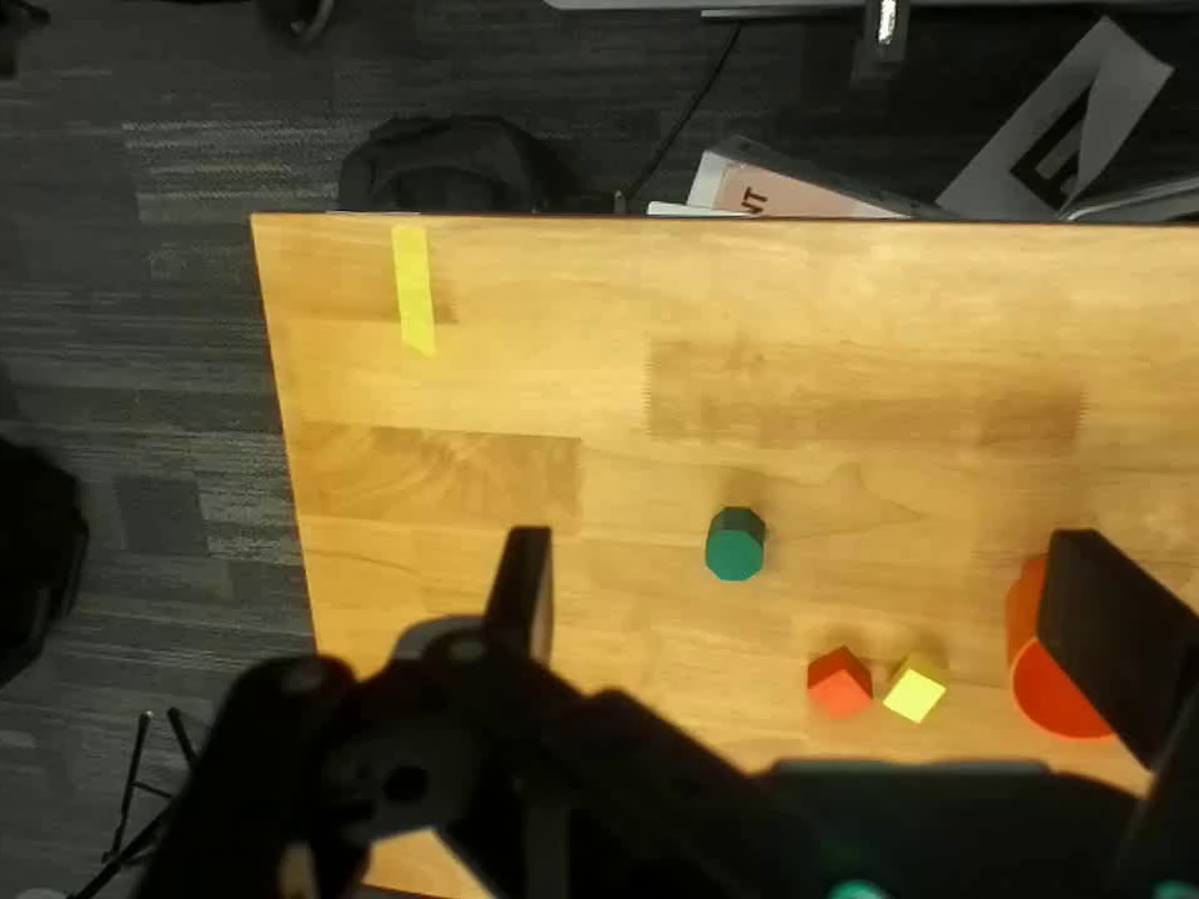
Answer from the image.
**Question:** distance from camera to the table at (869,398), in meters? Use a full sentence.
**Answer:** The table at (869,398) appears at a camera distance of 0.584 meters.

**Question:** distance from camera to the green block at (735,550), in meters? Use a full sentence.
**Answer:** The green block at (735,550) appears at a camera distance of 0.595 meters.

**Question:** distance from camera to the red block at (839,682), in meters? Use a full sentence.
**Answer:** The red block at (839,682) appears at a camera distance of 0.628 meters.

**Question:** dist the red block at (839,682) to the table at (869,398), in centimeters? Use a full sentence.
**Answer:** The distance separating the red block at (839,682) and the table at (869,398) is roughly 19.7 centimeters.

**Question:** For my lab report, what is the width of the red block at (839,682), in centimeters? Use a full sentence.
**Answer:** To fit around the red block at (839,682), the fingers should spread 4.5 centimeters.

